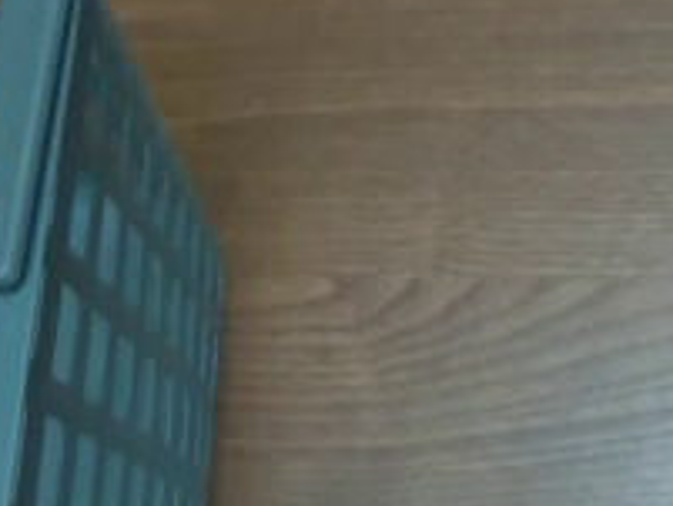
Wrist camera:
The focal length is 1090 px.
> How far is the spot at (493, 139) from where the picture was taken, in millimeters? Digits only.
536
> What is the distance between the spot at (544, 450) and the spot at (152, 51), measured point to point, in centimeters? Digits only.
29.0
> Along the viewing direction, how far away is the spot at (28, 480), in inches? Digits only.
10.0
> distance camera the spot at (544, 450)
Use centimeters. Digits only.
47.6
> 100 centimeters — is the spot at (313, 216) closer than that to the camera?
yep
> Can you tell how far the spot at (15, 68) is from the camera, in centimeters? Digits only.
25.3
